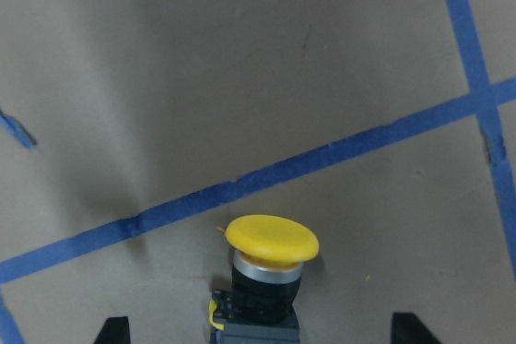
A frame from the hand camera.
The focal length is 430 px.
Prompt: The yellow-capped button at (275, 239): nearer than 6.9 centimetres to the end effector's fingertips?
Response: yes

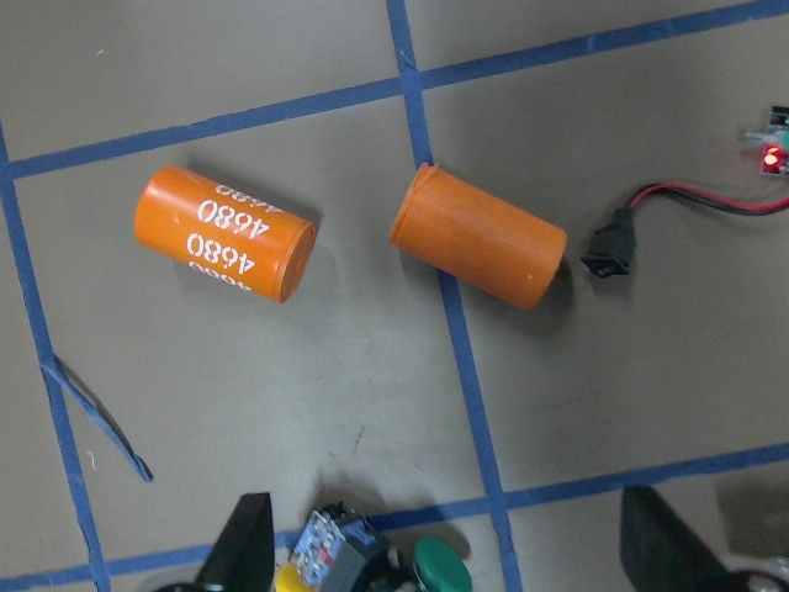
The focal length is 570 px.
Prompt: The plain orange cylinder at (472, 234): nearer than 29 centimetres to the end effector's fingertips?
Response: yes

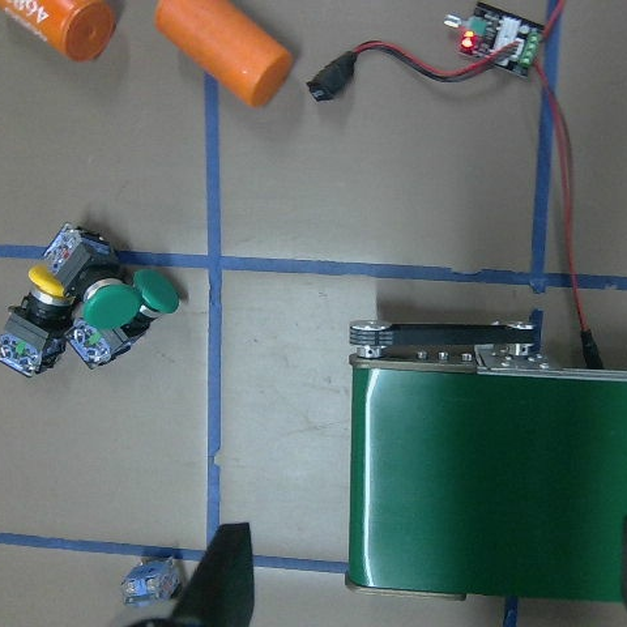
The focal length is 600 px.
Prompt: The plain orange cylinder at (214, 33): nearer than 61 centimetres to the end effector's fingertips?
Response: yes

